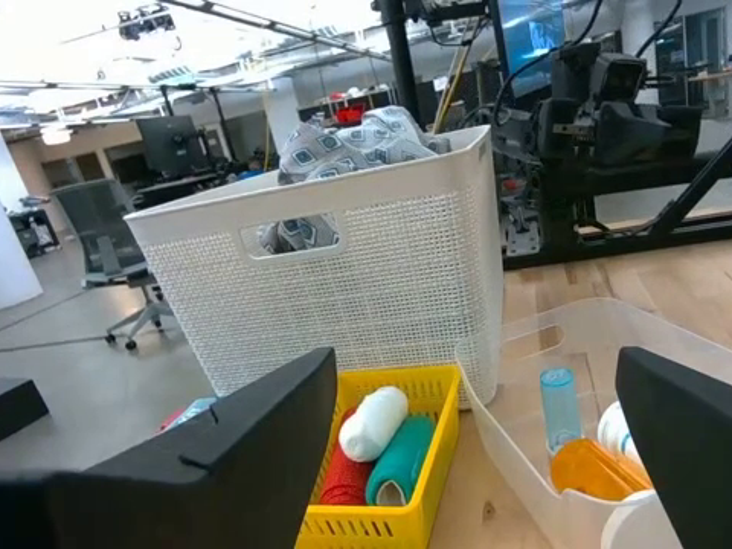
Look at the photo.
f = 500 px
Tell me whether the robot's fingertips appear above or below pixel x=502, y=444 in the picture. Above.
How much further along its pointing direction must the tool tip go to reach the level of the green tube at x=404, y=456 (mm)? 163 mm.
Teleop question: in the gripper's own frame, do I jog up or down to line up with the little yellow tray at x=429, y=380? Down.
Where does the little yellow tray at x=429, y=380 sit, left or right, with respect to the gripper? Left.
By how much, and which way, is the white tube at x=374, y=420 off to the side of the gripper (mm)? Left by 52 mm.
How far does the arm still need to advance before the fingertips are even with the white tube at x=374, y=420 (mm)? 188 mm.
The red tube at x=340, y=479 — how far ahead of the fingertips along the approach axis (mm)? 162 mm.
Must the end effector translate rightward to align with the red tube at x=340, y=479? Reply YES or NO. NO.
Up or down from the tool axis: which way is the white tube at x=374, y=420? Down.
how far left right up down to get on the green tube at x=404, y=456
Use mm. Left by 30 mm, down by 161 mm.
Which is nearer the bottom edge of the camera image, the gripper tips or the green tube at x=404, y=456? The green tube at x=404, y=456.
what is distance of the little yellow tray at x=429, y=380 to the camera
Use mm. 397 mm.
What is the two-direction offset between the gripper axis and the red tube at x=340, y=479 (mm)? Left by 72 mm, down by 178 mm.
